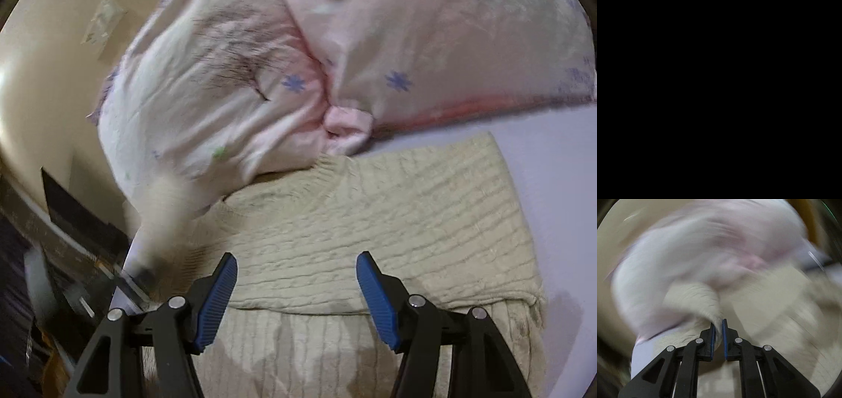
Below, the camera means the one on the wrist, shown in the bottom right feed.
Input: Tell me the distance from the camera to the spot at (736, 339).
A: 4.1 centimetres
B: 14.3 centimetres
C: 2.2 centimetres
D: 7.7 centimetres
Output: D
Input: Tell me the distance from the camera to the spot at (647, 281).
A: 3.2 centimetres
B: 10.5 centimetres
C: 5.8 centimetres
D: 19.1 centimetres
Output: D
Input: Tell me the distance from the camera to the spot at (734, 379).
A: 7.7 centimetres
B: 5.1 centimetres
C: 11.6 centimetres
D: 3.4 centimetres
Output: C
